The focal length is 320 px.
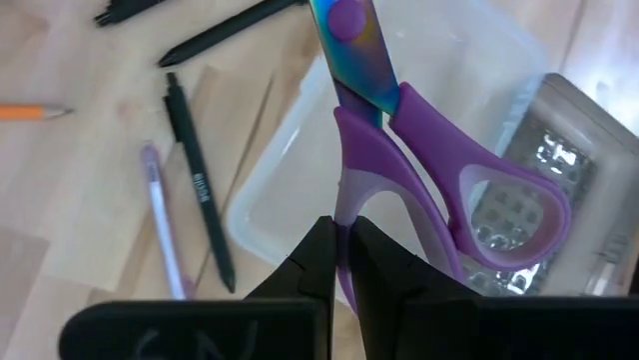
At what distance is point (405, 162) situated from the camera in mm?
92

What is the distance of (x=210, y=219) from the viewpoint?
20.8 cm

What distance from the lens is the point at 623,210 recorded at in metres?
0.25

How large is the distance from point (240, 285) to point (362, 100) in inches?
6.69

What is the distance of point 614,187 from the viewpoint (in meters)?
0.26

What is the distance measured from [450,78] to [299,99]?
121 millimetres

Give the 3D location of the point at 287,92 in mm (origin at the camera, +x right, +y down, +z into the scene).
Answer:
(-22, -60, 224)

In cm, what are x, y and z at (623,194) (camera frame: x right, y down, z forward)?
(24.3, 1.2, 25.6)

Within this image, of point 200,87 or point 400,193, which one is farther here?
point 200,87

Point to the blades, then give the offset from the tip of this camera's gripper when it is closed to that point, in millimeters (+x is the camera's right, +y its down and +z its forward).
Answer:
[355,40], offset (-1, -54, -26)

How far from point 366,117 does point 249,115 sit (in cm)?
14.4

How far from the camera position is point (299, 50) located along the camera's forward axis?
8.88 inches

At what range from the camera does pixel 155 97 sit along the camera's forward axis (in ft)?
0.67

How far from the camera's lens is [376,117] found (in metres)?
0.09

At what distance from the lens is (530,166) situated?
262 millimetres

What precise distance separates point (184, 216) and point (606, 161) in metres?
0.33

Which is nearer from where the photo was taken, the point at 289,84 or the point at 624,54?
the point at 289,84

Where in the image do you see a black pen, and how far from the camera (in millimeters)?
(205, 198), 205 millimeters

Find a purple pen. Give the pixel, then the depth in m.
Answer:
[164,230], 0.200 m

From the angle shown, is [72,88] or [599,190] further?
[599,190]

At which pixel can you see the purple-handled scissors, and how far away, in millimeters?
(419, 150), 92 millimeters
